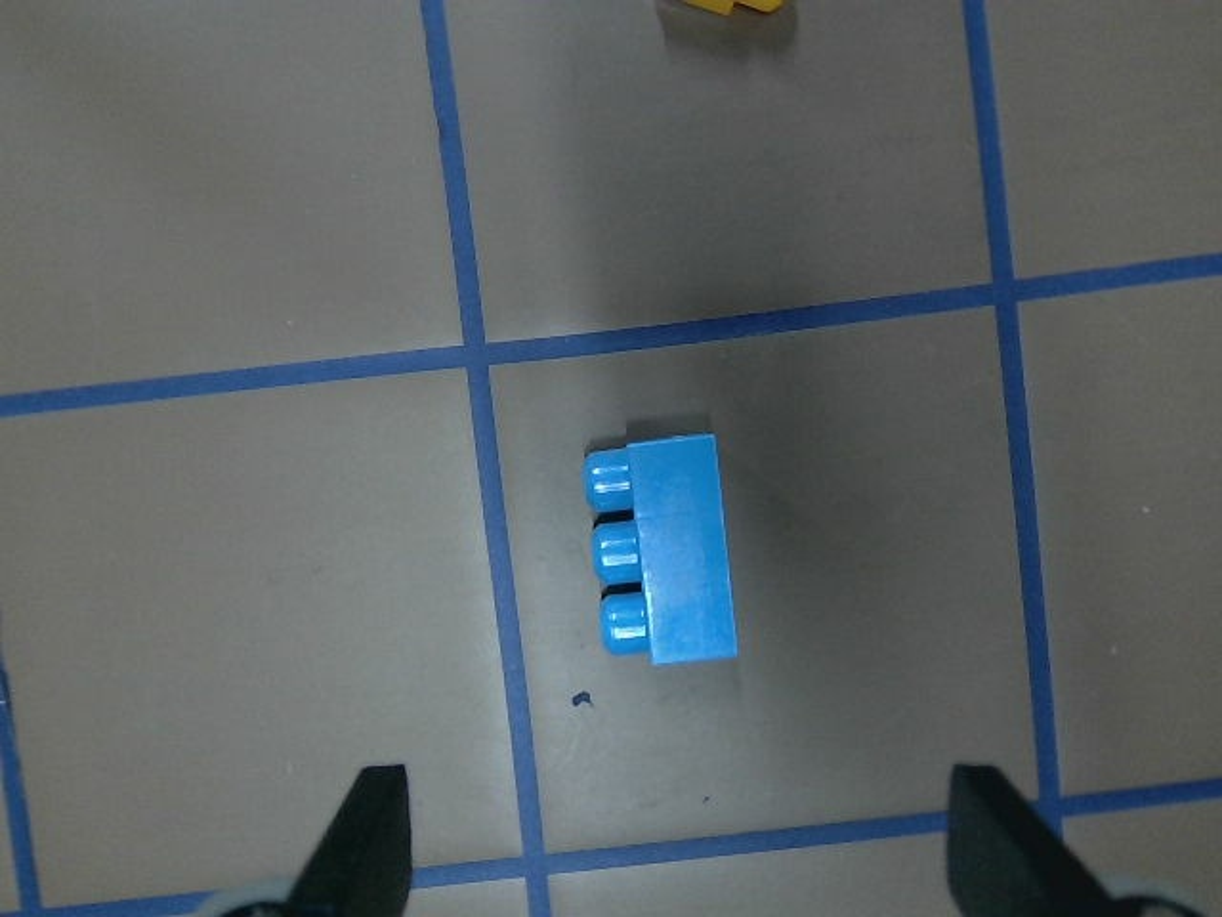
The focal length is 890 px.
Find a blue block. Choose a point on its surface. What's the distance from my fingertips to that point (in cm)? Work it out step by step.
Where the fingertips would meet: pixel (684, 779), depth ≈ 16.0 cm
Blue block: pixel (663, 554), depth ≈ 37.4 cm
Forward = object depth - fingertip depth = 37.4 - 16.0 = 21.4 cm
Right of the fingertips ≈ 0.8 cm
Down from the fingertips ≈ -1.8 cm
Straight-line distance = √(forward² + right² + down²) = √(21.4² + 0.8² + (-1.8)²) = 21.5 cm
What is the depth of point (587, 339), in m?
0.401
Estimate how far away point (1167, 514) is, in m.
0.406
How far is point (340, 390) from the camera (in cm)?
40.2
